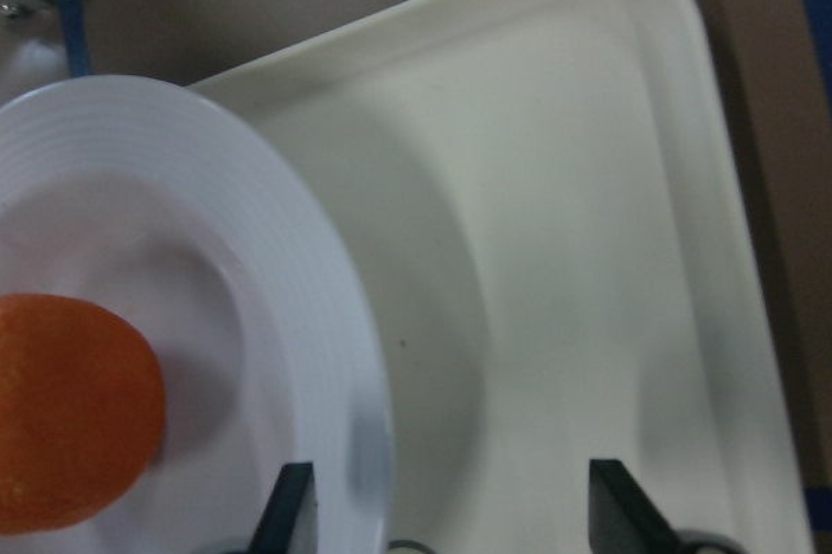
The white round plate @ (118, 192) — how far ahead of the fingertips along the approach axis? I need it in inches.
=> About 2.4 inches along the axis.
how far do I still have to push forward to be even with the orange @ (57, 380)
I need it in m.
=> I'd say 0.027 meters.
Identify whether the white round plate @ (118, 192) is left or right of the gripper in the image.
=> Left!
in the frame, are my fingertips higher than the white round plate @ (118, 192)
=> No.
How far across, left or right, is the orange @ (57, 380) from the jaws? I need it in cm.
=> 11.1 centimeters left.
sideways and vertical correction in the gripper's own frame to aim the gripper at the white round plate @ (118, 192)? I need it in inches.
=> It's 4.1 inches left and 2.9 inches up in the gripper's frame.
